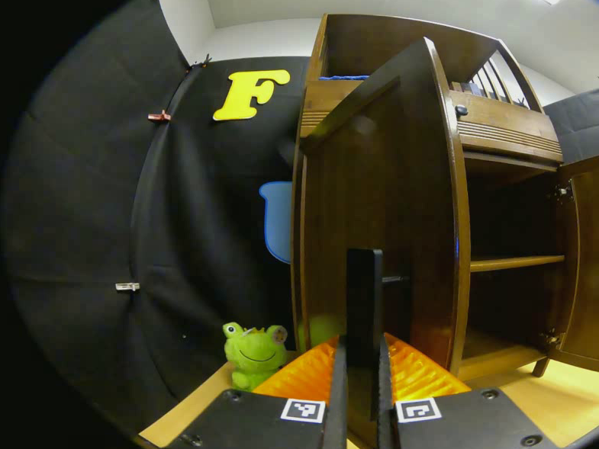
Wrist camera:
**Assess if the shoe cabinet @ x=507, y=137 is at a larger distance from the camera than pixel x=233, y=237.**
No.

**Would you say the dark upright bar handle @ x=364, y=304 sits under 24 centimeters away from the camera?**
Yes.

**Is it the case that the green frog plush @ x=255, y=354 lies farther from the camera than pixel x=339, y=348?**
Yes.

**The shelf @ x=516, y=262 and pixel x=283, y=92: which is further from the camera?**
That would be pixel x=283, y=92.

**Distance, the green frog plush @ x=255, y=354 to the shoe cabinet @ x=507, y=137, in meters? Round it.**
approx 0.72 meters

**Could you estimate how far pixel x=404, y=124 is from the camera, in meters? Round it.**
Maybe 0.16 meters.

